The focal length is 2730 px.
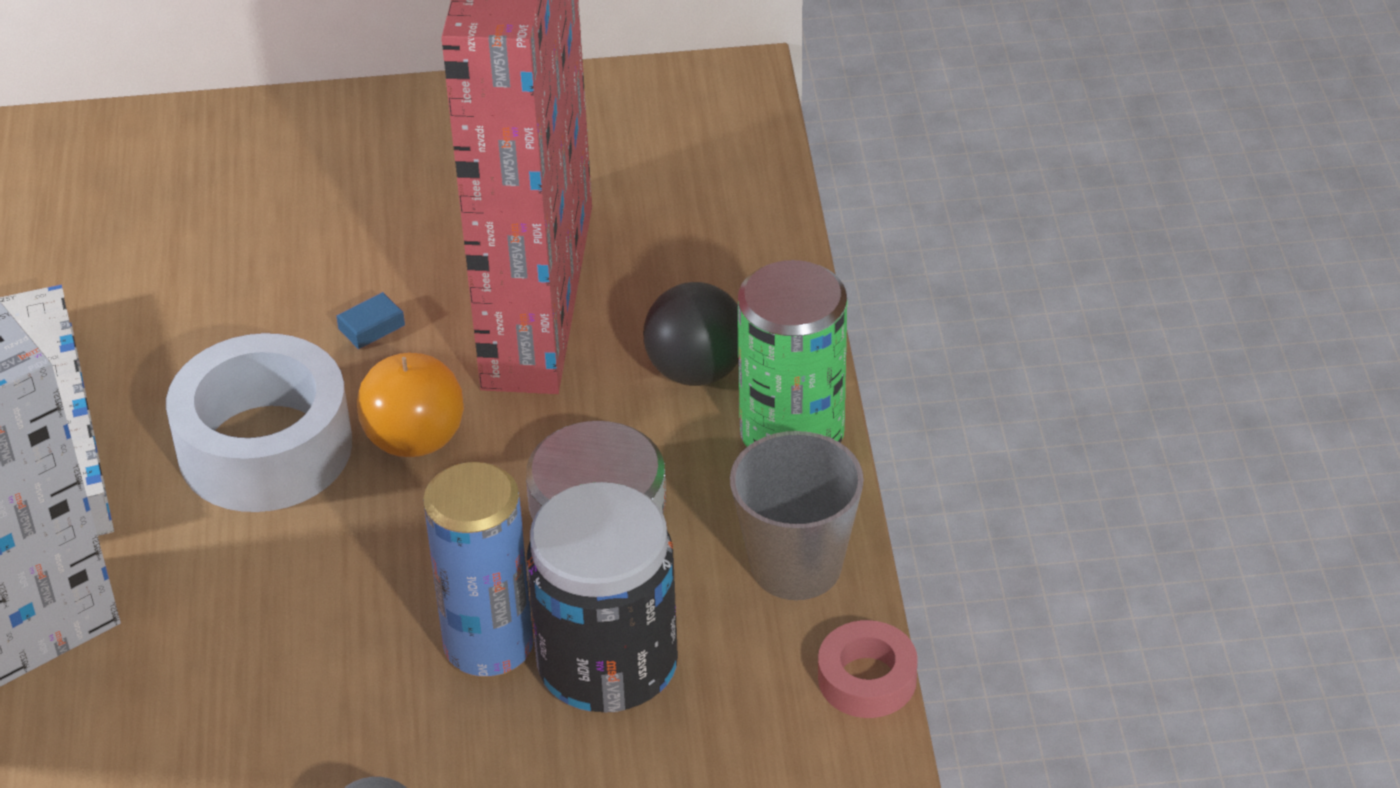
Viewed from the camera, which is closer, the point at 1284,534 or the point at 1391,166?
the point at 1284,534

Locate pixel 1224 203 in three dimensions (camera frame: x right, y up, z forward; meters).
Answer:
(0.552, 0.200, 2.875)

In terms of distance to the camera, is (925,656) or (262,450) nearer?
(262,450)

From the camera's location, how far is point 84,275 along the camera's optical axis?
6.081 feet

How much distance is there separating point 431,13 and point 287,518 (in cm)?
45.1

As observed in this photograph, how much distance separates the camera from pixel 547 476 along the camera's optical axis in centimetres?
166.3

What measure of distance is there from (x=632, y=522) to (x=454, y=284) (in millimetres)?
369

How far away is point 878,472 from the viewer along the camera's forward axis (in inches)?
102.80

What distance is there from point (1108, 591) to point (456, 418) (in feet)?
3.173

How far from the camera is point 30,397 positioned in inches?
58.42

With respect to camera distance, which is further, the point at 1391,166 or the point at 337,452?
the point at 1391,166

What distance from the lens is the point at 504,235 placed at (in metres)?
1.668

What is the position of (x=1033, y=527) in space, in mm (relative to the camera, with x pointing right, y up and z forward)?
(312, -125, 2557)

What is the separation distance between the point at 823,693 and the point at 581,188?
42.4 centimetres

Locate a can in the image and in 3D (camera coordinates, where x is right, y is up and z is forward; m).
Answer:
(792, 351), at (0.055, 0.025, 1.636)

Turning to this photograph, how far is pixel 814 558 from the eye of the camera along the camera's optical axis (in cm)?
160.0

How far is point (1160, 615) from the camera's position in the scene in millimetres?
2477

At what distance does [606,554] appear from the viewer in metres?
1.508
